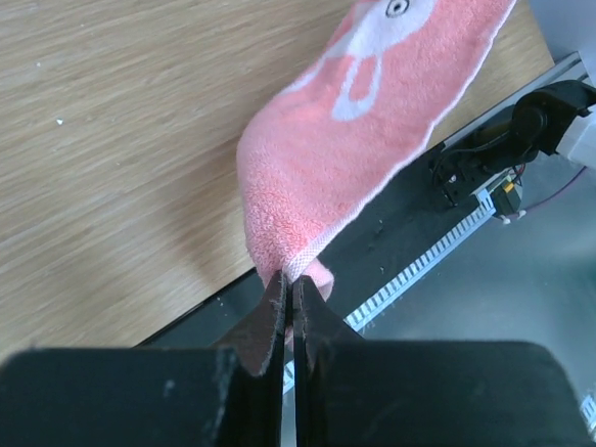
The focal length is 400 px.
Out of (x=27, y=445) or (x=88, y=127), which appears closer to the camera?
(x=27, y=445)

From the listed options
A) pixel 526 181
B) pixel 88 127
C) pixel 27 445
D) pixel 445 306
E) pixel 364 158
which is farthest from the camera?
pixel 526 181

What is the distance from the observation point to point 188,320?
0.394 meters

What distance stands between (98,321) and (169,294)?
2.60 inches

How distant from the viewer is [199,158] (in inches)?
16.38

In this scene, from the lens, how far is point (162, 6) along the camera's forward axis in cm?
41.6

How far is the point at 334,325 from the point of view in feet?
0.307

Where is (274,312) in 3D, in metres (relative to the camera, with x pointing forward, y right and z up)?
(0.103, -0.006, -0.023)

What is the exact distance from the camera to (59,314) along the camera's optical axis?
0.354m

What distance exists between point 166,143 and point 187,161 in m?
0.026

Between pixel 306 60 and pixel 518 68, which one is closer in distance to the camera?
pixel 306 60

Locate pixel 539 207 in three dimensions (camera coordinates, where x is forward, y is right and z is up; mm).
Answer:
(612, 373, 25)

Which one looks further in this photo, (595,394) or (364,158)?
(595,394)

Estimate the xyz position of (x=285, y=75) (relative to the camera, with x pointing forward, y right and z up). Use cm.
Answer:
(46.4, -1.4, 17.0)

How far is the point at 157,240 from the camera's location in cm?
39.2

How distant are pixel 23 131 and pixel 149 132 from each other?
0.106m

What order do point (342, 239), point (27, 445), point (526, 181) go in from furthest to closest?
point (526, 181) → point (342, 239) → point (27, 445)

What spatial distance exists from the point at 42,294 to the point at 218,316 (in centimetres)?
15.7

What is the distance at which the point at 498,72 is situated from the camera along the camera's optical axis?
603 millimetres

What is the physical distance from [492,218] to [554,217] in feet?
0.450

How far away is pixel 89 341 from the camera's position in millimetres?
360

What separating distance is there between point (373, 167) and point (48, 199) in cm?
31.5

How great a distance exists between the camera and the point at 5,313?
0.338 m
